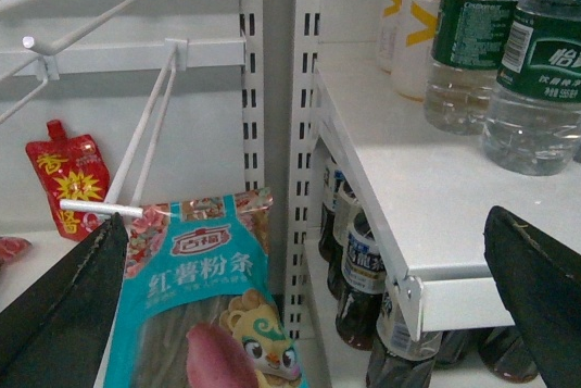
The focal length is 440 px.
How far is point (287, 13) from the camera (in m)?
0.530
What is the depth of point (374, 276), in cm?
45.4
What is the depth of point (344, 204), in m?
0.512
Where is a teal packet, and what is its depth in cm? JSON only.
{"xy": [197, 258], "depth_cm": 52.1}
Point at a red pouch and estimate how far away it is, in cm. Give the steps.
Position in the image: (72, 171)
Endpoints: (44, 189), (104, 165)
Apparent size = sqrt((104 - 44)**2 + (189 - 165)**2) = 65 px
Physical size ~ 8.6 cm
Distance = focal length * physical size / apparent size = 440 * 8.6 / 65 = 58.2 cm
